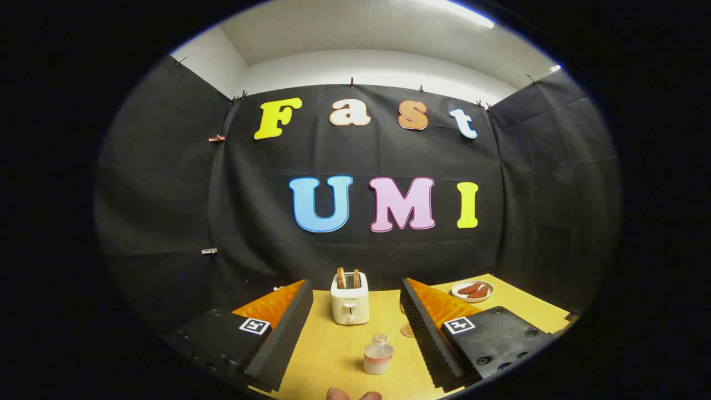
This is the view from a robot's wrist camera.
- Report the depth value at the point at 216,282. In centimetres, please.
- About 74 centimetres.
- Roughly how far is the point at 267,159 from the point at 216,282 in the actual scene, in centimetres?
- About 88 centimetres.
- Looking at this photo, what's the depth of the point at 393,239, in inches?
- About 34 inches.
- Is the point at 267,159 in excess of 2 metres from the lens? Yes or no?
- No.
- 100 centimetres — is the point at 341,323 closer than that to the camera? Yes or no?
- Yes.
